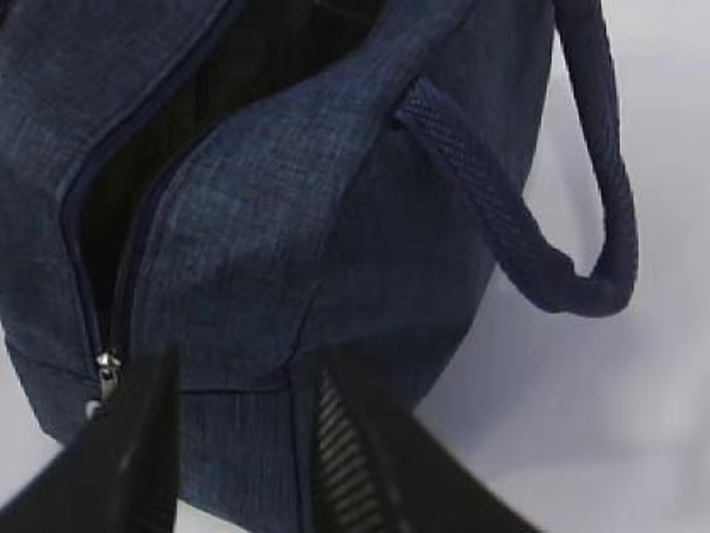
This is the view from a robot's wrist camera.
Teleop check — nudging the hand 1.6 inches forward, would it still be short of the strap handle at (540, 269)? Answer yes or no.
yes
The gripper needs to line up with the strap handle at (540, 269); what side-to-side move does that take (inches)? Roughly is fine.
right: 3 inches
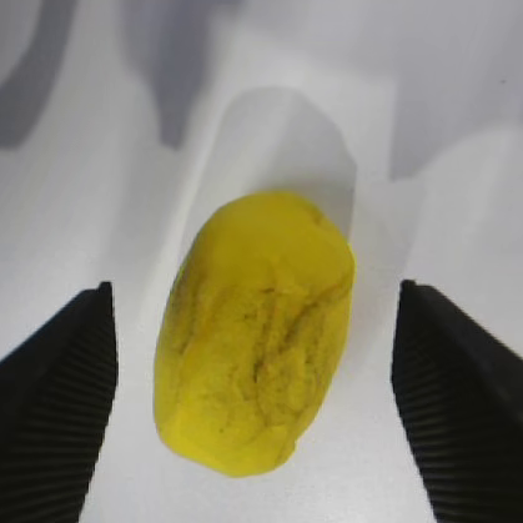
Teleop check — nudging the hand 1.1 inches forward, would it still be short of the bumpy skin at (256, 322)? Answer yes or no.
no
